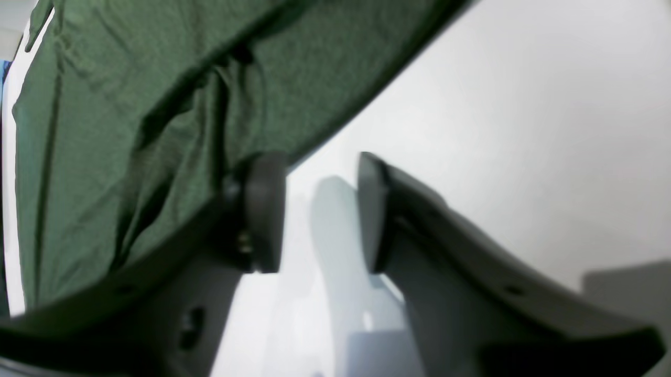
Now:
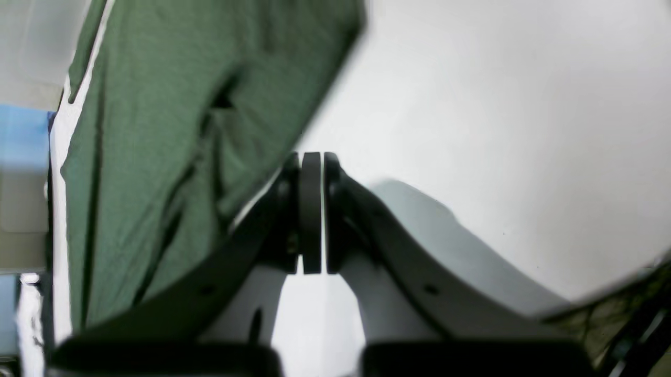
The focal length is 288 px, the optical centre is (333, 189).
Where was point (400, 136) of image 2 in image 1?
[510, 159]
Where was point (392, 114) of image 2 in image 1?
[501, 127]
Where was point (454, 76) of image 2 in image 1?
[611, 87]
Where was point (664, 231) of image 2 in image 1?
out of view
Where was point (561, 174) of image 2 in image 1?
out of view
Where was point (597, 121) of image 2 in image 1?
out of view
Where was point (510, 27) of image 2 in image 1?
out of view
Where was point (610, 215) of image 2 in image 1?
out of view
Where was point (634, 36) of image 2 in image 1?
out of view
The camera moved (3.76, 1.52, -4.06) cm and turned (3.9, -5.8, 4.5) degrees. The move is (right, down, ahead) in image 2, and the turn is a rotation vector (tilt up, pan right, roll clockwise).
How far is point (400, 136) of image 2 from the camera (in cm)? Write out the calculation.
Match in image 1: (510, 159)
Lens distortion: small
With the camera's turn undone = (510, 159) rotated by (-3.9, 5.8, -4.5) degrees = (549, 161)
Parallax in x = 549 - 400 = 149 px
Pixels from centre = 549 - 333 = 216 px
Depth = (focal length * move right - pixels from centre * move ahead) / parallax = (288 * 3.76 - 216 * (-4.06)) / 149 = (1082.88 - (-876.96)) / 149 = 1959.84 / 149 = 13.2 cm
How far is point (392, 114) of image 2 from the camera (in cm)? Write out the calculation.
Match in image 1: (501, 127)
Lens distortion: small
With the camera's turn undone = (501, 127) rotated by (-3.9, 5.8, -4.5) degrees = (535, 129)
Parallax in x = 535 - 392 = 143 px
Pixels from centre = 535 - 333 = 202 px
Depth = (focal length * move right - pixels from centre * move ahead) / parallax = (288 * 3.76 - 202 * (-4.06)) / 143 = (1082.88 - (-820.12)) / 143 = 1903 / 143 = 13.3 cm
